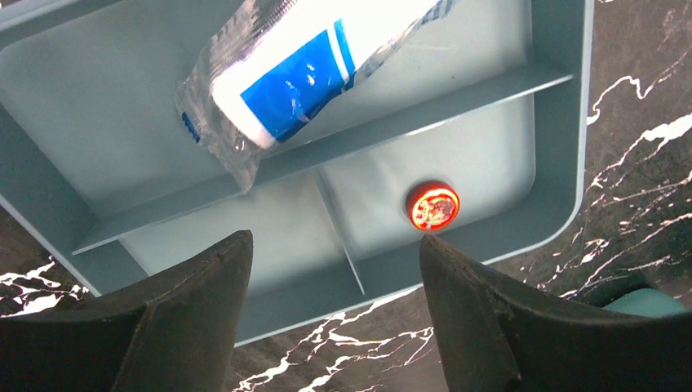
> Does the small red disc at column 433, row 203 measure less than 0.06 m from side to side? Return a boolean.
true
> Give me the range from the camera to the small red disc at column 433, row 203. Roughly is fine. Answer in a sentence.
Relative to the camera, the small red disc at column 433, row 203 sits at a depth of 17 cm.
